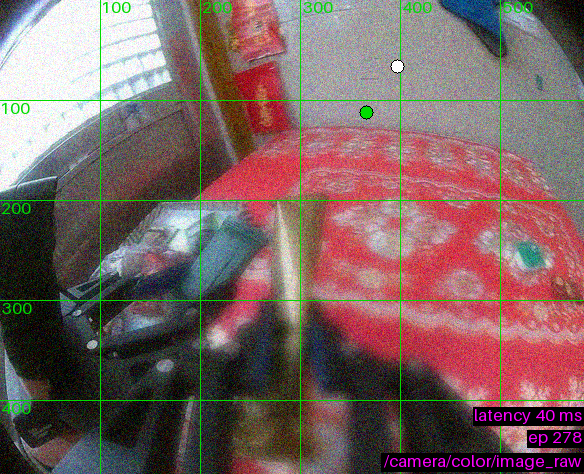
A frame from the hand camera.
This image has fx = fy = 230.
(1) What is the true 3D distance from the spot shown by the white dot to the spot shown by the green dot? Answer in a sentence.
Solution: The distance of the spot shown by the white dot from the spot shown by the green dot is about 7.1 inches.
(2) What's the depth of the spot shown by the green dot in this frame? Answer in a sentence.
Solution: The distance between the lens and the spot shown by the green dot is 21.7 inches.
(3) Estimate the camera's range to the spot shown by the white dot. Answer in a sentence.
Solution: From the lens, the spot shown by the white dot is about 16.0 inches away.
